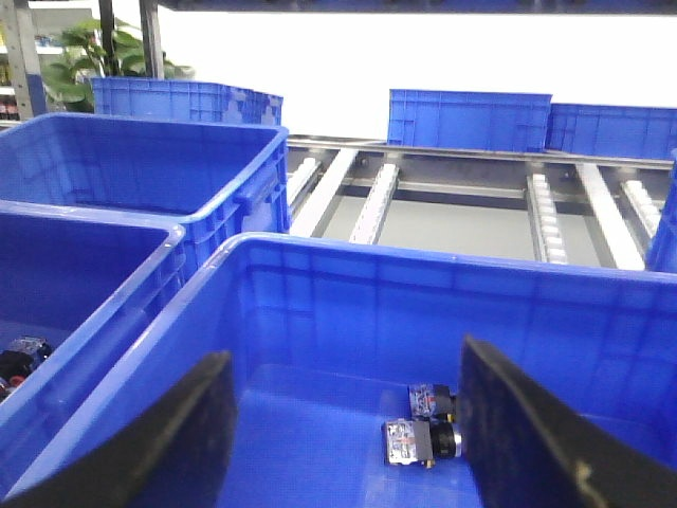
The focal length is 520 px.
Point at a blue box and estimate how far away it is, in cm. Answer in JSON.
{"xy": [473, 121], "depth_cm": 140.4}
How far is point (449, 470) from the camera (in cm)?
46.6
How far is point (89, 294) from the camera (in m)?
0.59
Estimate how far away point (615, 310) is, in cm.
44.4
